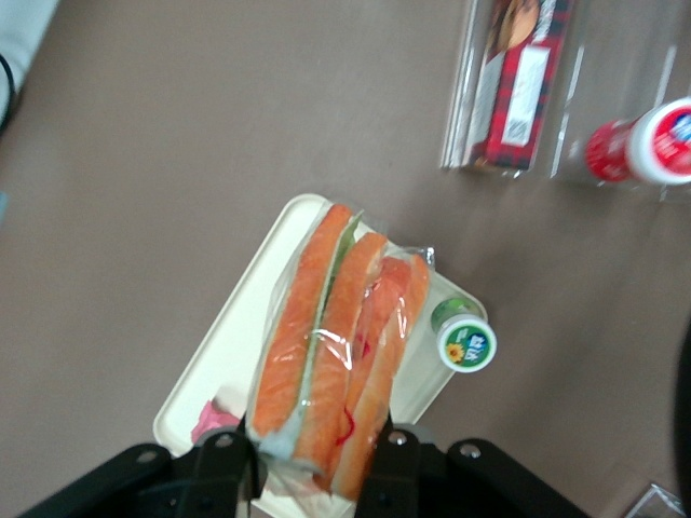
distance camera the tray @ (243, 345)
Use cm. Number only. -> 50.3
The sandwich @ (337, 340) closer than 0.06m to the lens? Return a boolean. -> false
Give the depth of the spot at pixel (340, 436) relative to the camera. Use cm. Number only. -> 11.0
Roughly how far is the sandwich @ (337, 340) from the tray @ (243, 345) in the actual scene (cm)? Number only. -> 40.8
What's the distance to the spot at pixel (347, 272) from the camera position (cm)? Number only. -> 13.9
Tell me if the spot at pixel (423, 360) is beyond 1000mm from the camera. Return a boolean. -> false
